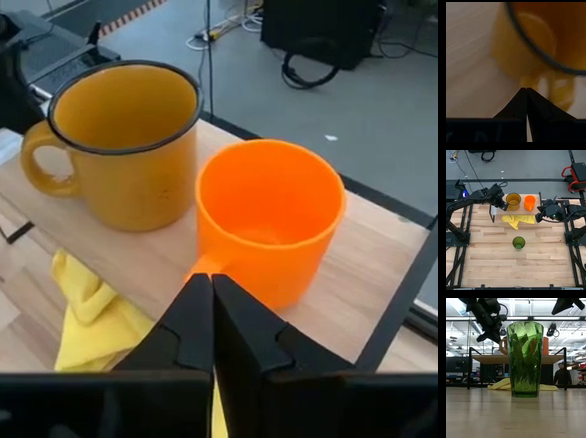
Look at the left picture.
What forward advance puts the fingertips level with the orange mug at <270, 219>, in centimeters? 18.3 cm.
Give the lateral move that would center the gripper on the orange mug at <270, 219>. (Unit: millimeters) Right: 56 mm.
